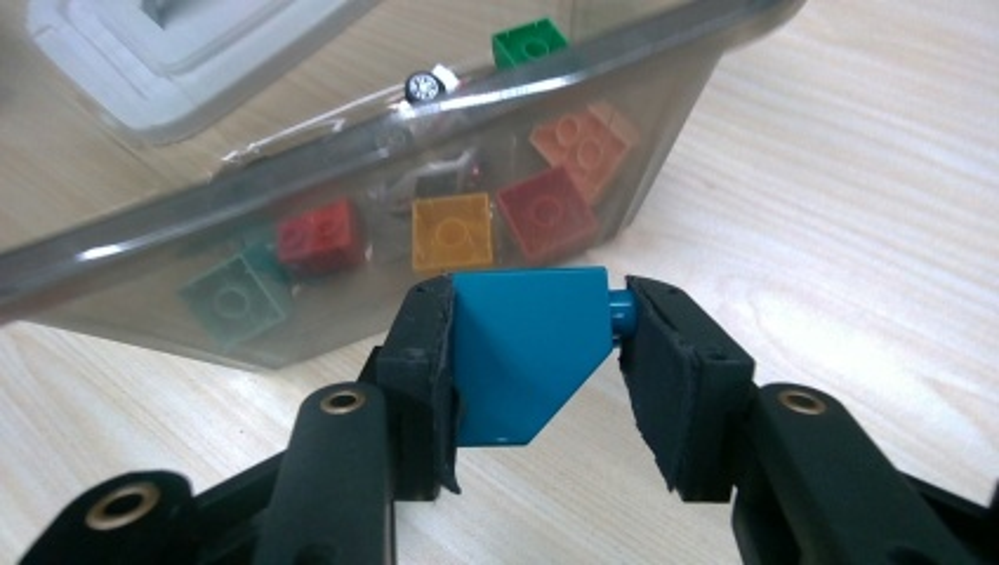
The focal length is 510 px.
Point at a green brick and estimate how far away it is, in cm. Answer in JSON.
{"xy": [521, 43], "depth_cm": 24.5}
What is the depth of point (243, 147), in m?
0.271
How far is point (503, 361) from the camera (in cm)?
9.4
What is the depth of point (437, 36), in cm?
29.0
